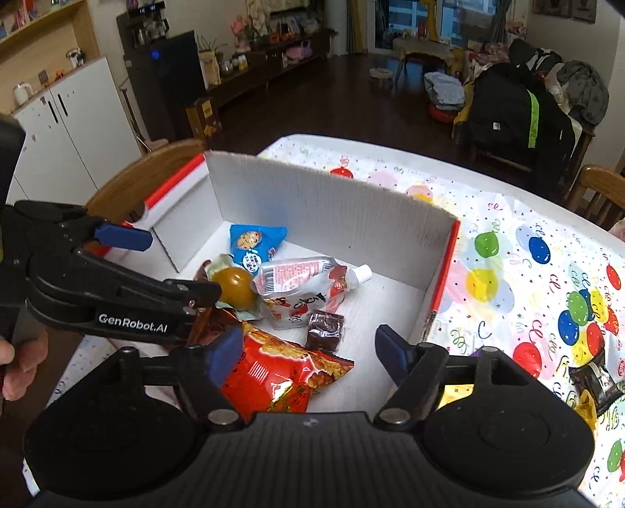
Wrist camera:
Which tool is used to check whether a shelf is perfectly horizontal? A spirit level
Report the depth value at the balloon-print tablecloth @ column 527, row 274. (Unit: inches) About 11.5 in.
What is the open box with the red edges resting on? It is resting on a table covered with a colorful cloth.
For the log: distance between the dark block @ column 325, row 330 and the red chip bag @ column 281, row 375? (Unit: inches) About 2.4 in.
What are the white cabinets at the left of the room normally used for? They are normally used for storing household things out of sight behind doors.
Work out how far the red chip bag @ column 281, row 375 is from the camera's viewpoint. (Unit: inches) About 7.6 in.
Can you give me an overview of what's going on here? A black gripper labelled GenrobotAI is held over an open white box with red edges, which contains several snack packets and other small items. The box sits on a table with a balloon-patterned cover. Behind it is a room with white cabinets, dark shelving, wooden chairs and a pile of clothes.
